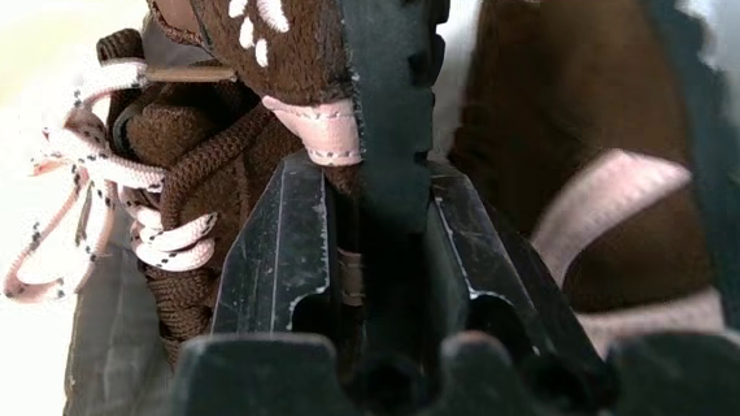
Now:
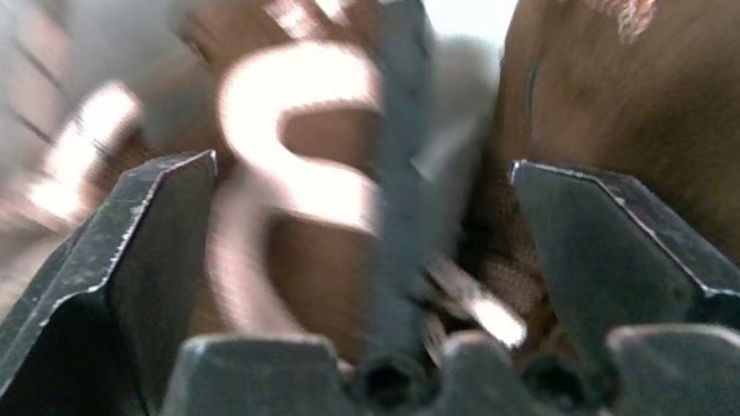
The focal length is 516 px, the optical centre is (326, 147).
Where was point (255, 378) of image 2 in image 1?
on the gripper
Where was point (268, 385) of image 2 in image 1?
on the gripper
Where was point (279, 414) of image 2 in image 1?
on the gripper
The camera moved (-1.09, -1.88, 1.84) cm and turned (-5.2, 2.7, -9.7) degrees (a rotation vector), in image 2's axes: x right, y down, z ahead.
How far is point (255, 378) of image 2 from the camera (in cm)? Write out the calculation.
Same point in image 1: it moves with the camera, so can't triangulate
Estimated depth ≈ 5.2 cm
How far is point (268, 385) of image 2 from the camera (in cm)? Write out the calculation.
Same point in image 1: it moves with the camera, so can't triangulate
Estimated depth ≈ 5.2 cm
